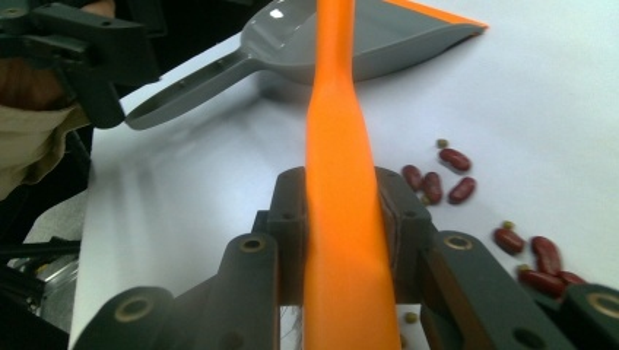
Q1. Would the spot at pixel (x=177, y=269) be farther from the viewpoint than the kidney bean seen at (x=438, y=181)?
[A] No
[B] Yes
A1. B

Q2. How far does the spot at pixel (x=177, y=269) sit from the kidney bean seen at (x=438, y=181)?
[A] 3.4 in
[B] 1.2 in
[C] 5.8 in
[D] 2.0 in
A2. C

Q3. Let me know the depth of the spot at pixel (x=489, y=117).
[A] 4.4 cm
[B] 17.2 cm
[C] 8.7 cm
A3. B

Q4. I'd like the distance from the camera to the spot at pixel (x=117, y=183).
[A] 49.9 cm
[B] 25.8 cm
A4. B

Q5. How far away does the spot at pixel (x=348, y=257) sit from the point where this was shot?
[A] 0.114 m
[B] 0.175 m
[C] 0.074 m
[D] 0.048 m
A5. C

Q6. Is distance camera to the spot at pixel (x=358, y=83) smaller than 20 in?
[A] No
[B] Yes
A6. B

